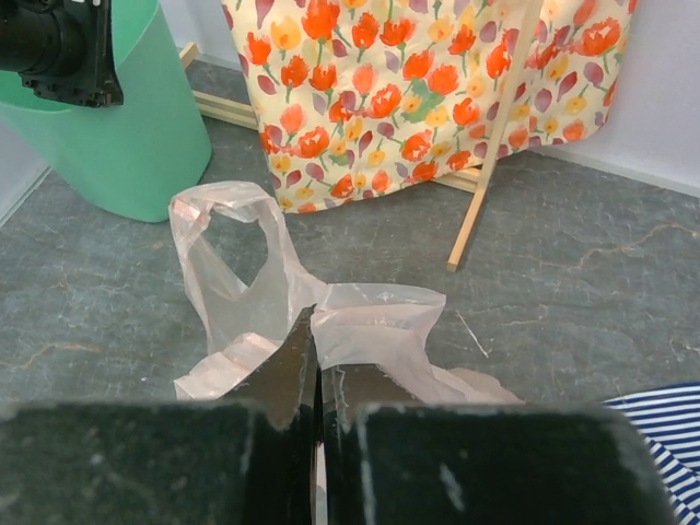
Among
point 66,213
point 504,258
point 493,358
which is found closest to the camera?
point 493,358

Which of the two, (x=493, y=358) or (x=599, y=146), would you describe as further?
(x=599, y=146)

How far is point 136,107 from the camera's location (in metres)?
0.537

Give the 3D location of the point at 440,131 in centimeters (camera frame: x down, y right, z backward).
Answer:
(-16.4, 11.3, -60.1)

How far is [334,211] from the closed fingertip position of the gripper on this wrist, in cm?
55.6

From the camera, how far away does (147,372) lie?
0.600m

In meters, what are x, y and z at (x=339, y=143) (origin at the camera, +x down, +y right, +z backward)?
(-0.144, -0.013, -0.573)

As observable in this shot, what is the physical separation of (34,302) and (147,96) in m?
0.353

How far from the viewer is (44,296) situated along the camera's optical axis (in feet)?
2.167

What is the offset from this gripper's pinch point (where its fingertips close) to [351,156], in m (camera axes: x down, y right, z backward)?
(-0.150, 0.011, -0.449)

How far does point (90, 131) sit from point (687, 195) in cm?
78.2

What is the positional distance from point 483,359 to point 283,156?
1.126 feet

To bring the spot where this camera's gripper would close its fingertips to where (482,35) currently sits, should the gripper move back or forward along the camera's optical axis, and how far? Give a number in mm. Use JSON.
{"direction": "forward", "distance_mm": 362}

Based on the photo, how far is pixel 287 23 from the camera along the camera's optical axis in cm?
43.1

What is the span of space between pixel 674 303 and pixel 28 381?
0.836 meters

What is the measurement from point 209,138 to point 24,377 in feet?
1.478

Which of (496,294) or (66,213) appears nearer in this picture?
(496,294)

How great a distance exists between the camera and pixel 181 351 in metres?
0.610

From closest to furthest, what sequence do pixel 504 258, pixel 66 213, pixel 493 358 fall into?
pixel 493 358
pixel 504 258
pixel 66 213

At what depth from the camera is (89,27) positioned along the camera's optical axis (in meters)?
0.393

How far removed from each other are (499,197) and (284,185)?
31.1cm

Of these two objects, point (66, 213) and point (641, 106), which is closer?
point (641, 106)

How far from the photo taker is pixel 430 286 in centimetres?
63.3

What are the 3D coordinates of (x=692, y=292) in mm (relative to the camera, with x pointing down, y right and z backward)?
(38, 428, -609)

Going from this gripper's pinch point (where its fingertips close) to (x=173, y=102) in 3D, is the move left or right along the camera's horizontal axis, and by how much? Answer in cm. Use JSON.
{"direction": "left", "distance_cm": 21.5}

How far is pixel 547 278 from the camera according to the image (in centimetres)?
62.9

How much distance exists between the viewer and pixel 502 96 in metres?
0.528
